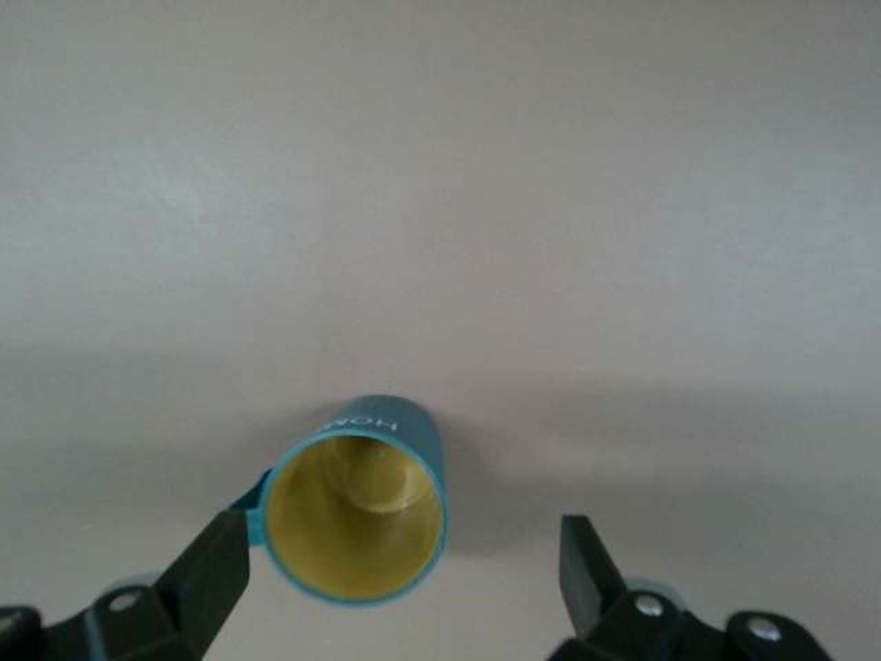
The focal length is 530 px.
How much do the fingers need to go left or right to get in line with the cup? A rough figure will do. Left: 45 mm
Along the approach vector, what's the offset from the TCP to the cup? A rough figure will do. 147 mm
